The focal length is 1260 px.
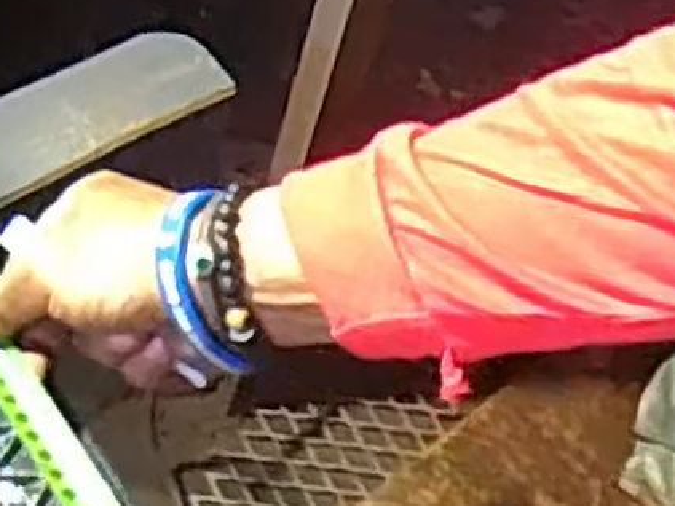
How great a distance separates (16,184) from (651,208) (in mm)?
318

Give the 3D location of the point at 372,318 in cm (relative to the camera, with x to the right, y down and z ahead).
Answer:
(1.2, 2.2, 42.5)

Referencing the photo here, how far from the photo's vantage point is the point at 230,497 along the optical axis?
3.612 feet

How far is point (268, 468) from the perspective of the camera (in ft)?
3.685

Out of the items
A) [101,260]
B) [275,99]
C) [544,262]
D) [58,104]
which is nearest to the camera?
[544,262]

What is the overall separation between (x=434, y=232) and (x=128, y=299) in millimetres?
115

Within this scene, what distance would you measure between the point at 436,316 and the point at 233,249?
73mm

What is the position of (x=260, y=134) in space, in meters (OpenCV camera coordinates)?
(-0.081, -0.124, 1.328)

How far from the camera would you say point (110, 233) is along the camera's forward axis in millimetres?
456

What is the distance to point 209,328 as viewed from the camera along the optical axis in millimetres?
443

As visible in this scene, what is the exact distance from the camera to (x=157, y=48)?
62.8 centimetres

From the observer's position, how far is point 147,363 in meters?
0.500

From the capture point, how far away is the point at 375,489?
3.633 feet

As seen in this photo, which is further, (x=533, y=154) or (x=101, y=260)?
(x=101, y=260)

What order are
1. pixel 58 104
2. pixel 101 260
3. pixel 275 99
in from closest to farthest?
pixel 101 260 < pixel 58 104 < pixel 275 99

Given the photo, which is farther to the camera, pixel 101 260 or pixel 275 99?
pixel 275 99

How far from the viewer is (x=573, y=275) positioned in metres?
0.394

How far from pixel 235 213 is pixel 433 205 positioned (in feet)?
0.233

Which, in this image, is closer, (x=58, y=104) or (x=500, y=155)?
(x=500, y=155)

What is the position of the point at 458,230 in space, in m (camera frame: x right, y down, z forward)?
(0.038, -0.007, 0.403)

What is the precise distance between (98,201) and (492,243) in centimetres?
15.6

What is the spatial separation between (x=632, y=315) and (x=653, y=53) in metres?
0.078

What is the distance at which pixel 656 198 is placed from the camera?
376mm
